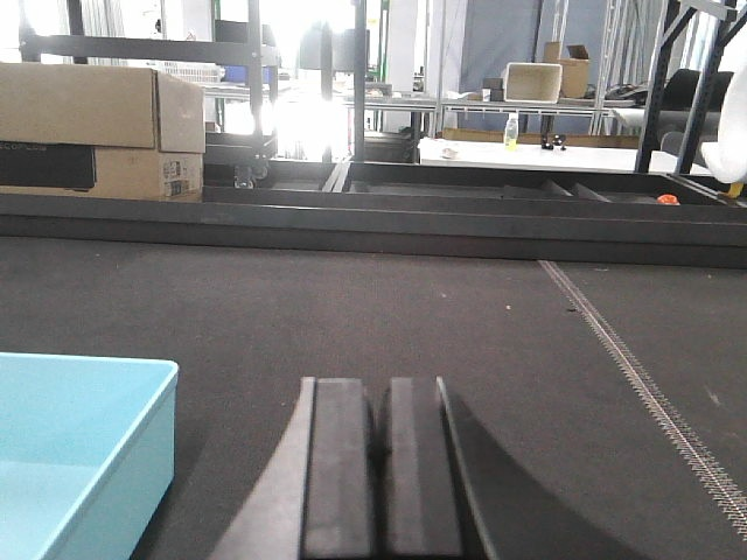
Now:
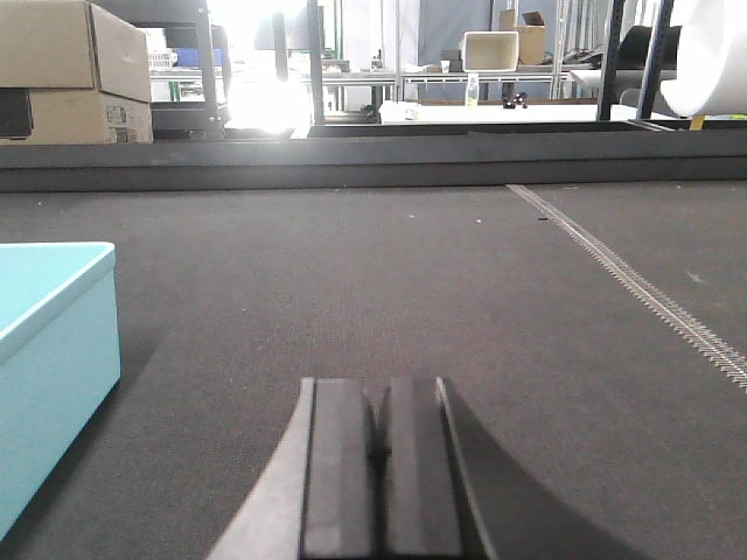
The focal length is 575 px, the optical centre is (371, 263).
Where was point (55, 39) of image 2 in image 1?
[122, 102]
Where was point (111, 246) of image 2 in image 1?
[176, 366]
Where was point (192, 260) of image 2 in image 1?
[237, 337]
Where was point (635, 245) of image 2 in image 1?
[659, 351]
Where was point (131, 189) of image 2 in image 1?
[181, 243]
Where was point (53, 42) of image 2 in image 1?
[120, 105]
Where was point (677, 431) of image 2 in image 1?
out of view
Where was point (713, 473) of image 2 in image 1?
out of view
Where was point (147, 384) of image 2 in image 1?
[196, 488]
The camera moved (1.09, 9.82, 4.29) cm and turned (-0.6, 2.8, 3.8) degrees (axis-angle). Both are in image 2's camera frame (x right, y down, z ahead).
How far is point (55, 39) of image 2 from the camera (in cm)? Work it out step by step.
Match in image 1: (122, 102)
Lens distortion: small
Corrected for the turn = (122, 102) rotated by (0.6, -2.8, -3.8) degrees = (76, 110)
Disparity in y = 110 − 39 = 71 px
Pixels from centre = 110 − 263 = -153 px
Depth = (focal length × move down − pixels from centre × move ahead) ÷ disparity = (575 × 9.82 − (-153) × 4.29) ÷ 71 = (5646.5 − (-656.37)) ÷ 71 = 6302.87 ÷ 71 = 88.8 cm
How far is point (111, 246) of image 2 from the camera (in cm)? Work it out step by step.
Match in image 1: (176, 366)
Lens distortion: small
Corrected for the turn = (176, 366) rotated by (0.6, -2.8, -3.8) degrees = (152, 375)
Disparity in y = 375 − 246 = 129 px
Pixels from centre = 375 − 263 = 112 px
Depth = (focal length × move down − pixels from centre × move ahead) ÷ disparity = (575 × 9.82 − 112 × 4.29) ÷ 129 = (5646.5 − 480.48) ÷ 129 = 5166.02 ÷ 129 = 40.0 cm
